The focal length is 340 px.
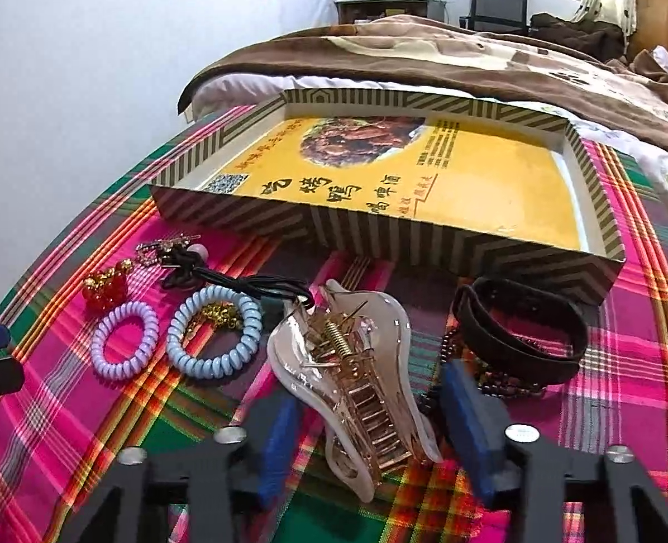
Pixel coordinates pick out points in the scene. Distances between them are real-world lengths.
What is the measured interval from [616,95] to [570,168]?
0.932 metres

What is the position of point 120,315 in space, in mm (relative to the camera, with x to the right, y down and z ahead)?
(-135, 26, 185)

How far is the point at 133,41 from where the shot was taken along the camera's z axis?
1013mm

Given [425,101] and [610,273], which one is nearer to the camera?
[610,273]

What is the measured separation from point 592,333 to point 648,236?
13.4 centimetres

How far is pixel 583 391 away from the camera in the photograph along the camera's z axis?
12.1 centimetres

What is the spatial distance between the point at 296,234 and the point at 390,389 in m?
0.129

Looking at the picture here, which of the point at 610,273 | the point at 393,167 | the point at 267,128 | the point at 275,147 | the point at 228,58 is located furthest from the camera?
the point at 228,58

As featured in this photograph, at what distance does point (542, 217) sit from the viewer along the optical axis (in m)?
0.208

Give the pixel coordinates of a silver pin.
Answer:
(157, 248)

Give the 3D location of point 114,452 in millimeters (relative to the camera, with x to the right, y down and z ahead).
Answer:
(-111, 86, 126)

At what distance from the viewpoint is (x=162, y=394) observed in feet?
0.491

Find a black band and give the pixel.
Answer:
(520, 355)

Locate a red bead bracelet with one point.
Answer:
(105, 285)

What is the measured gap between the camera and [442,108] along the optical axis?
0.325 meters

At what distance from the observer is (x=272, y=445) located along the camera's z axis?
77 mm

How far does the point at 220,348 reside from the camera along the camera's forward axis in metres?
0.167

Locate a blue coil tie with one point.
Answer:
(213,367)

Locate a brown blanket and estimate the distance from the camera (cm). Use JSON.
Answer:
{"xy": [487, 53], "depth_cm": 87.5}

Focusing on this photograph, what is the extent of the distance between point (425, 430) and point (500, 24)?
2.827m

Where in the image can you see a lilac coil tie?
[101,349]

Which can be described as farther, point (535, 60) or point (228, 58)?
point (535, 60)

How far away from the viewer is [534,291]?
0.476 feet
